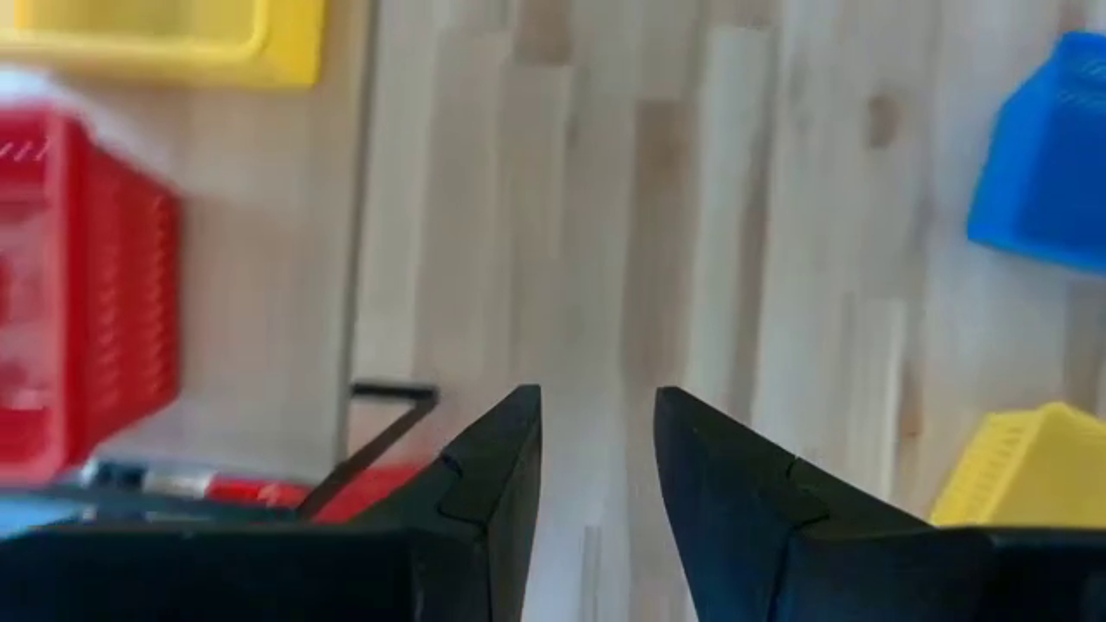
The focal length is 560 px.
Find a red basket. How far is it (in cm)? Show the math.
Location: (78, 294)
Endpoints: (90, 135), (90, 453)
Size in the image = 453 - 135 = 318 px
Physical size: about 9.9 cm
Distance = focal length * physical size / size in the image = 560 * 9.9 / 318 = 17.4 cm
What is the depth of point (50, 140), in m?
0.165
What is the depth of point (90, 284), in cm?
17.5
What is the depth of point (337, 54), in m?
0.223
